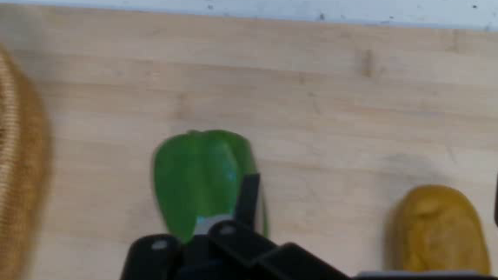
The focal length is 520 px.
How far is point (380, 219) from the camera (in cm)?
35.0
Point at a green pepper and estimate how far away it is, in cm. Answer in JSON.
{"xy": [202, 167], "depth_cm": 31.7}
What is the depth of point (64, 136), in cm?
40.9
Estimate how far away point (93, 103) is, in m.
0.417
